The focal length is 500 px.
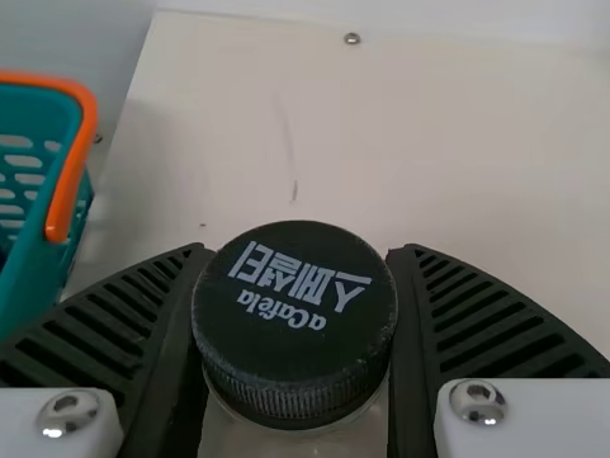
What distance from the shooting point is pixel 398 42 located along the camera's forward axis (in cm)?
42.3

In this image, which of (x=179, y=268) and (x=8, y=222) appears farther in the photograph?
(x=8, y=222)

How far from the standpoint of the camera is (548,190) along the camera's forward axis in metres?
0.344

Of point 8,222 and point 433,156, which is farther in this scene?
point 8,222

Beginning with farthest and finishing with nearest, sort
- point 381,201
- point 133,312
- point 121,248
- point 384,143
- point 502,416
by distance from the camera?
1. point 384,143
2. point 381,201
3. point 121,248
4. point 133,312
5. point 502,416

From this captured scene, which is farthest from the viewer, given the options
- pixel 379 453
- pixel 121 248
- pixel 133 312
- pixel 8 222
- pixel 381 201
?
pixel 8 222

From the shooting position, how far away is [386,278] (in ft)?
0.330

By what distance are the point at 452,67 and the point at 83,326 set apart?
389mm

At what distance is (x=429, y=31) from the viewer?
0.430 meters

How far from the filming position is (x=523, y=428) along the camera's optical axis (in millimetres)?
63

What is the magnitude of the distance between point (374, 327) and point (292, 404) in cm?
2.0

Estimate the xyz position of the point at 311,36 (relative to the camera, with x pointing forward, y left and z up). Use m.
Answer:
(0.420, -0.006, 0.166)

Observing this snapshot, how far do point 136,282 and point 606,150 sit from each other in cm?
38.4

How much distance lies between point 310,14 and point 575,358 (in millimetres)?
405

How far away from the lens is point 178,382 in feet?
0.277

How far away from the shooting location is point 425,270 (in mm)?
109

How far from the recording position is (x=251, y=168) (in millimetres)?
341

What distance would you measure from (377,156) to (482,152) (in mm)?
81

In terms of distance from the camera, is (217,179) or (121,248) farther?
(217,179)

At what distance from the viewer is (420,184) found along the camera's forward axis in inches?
13.41

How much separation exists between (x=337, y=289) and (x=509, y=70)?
0.386 metres

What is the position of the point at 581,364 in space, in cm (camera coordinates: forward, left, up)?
(7.9, -4.6, -2.3)

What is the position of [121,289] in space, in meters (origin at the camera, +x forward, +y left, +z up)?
(0.105, 0.038, -0.012)
